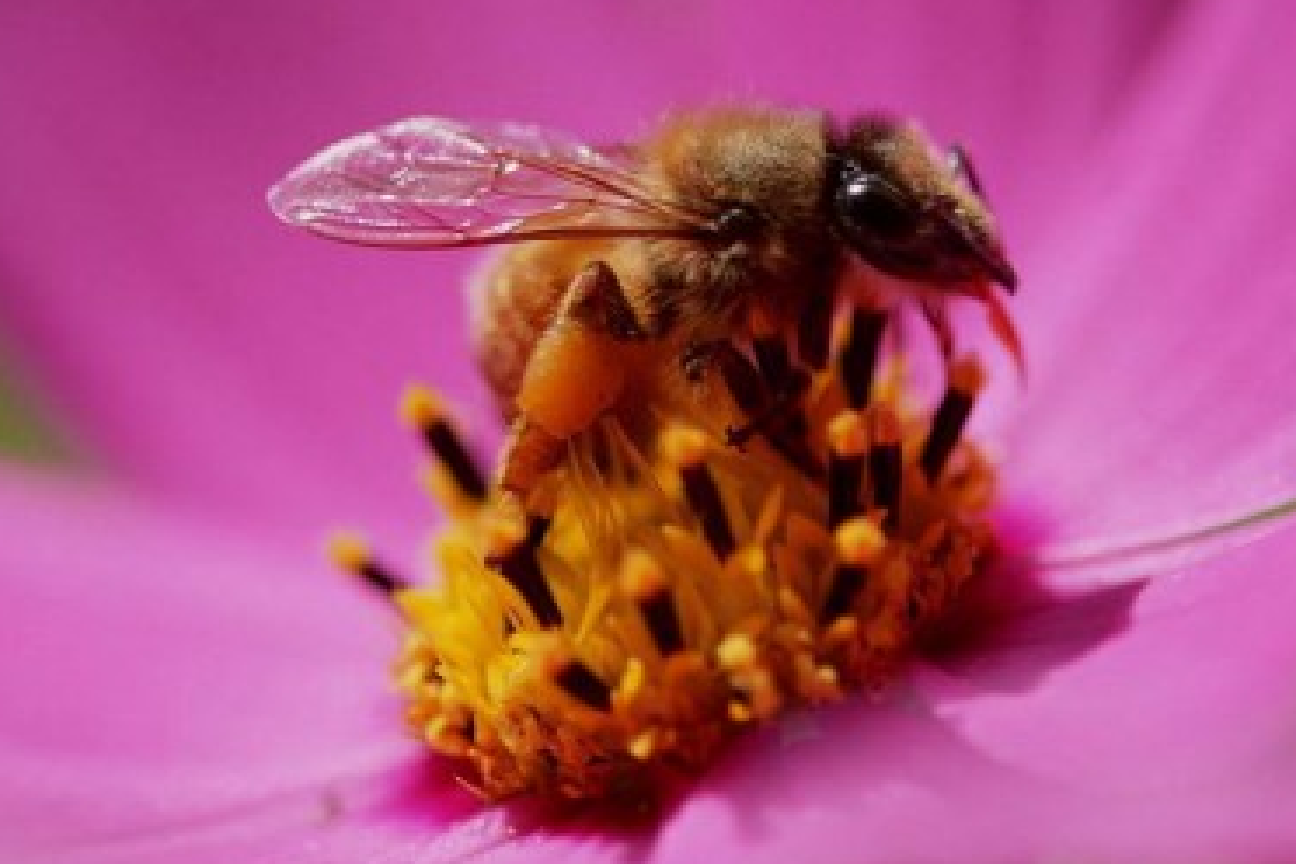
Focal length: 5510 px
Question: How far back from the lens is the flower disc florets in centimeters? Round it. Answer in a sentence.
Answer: The distance from the camera to the flower disc florets is 10 centimetres.

